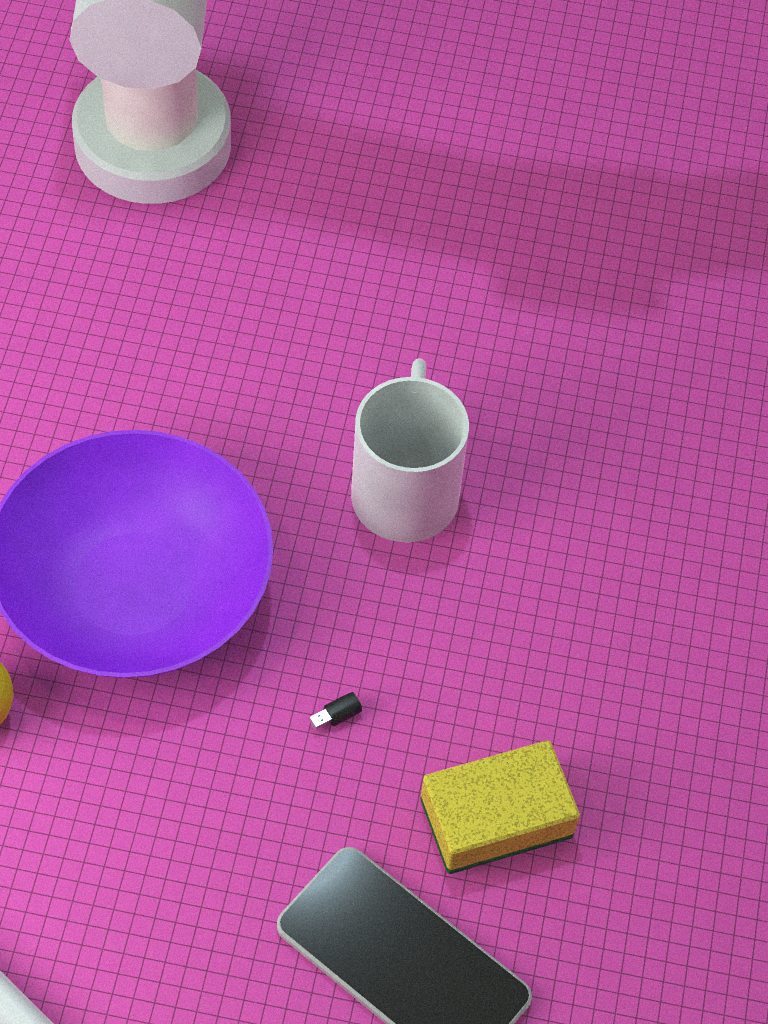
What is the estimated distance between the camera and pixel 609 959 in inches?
54.42

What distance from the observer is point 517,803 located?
1395 millimetres

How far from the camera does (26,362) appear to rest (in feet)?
5.238

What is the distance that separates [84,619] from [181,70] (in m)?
0.394

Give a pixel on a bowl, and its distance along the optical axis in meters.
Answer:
(131, 553), 1.514 meters

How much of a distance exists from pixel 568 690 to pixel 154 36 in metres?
0.531

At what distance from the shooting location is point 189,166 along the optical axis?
1654 mm

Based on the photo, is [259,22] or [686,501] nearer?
[686,501]

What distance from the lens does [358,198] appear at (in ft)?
5.540

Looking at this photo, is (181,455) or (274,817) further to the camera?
(181,455)

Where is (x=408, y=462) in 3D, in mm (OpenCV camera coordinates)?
(17, -35, 1562)

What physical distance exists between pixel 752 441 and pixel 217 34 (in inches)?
21.51

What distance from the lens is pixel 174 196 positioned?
1670 mm

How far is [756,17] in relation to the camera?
180.5cm

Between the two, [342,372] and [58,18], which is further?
[58,18]

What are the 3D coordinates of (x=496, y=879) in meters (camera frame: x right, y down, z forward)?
(0.071, 0.233, 1.406)

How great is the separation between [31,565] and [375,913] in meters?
0.333

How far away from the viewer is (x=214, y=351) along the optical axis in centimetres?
160.9

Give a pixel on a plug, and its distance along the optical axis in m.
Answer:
(337, 711), 1.448 m
